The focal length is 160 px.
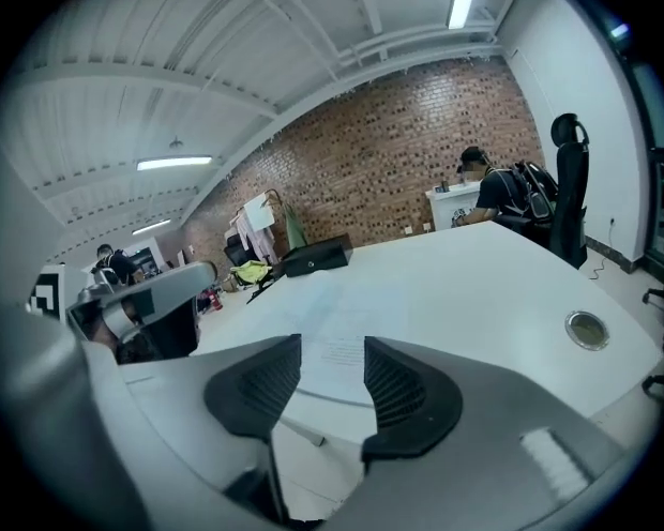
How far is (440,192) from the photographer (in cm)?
149.9

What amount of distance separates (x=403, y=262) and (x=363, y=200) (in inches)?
72.92

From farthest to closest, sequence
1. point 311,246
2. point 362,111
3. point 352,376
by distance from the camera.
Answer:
point 362,111, point 311,246, point 352,376

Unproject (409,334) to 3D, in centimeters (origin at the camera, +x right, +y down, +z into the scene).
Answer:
(10.5, 9.5, 20.0)

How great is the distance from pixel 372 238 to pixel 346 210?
533mm

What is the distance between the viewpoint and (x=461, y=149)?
131.3cm

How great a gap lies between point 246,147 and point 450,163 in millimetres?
3137

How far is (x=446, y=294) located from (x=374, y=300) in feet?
0.421

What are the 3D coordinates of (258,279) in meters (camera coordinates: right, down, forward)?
(-1.017, 0.207, 2.127)

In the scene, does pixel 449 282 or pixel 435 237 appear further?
pixel 435 237

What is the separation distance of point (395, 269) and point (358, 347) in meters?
0.235

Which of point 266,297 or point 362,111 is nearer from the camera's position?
point 266,297

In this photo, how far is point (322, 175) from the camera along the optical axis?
2.062m

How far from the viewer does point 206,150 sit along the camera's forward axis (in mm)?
2058

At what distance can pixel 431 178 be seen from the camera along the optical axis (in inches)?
63.01

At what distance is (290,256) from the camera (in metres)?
0.608

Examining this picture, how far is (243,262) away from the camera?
240.9 cm

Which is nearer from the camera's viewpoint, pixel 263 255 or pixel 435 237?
pixel 435 237

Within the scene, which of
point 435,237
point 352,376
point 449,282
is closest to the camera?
point 352,376

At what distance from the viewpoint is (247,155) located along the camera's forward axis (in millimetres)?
2320

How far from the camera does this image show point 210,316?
2536mm

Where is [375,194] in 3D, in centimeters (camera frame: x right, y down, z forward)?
(56.2, -91.7, 193.6)

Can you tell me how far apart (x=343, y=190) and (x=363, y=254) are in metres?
1.793
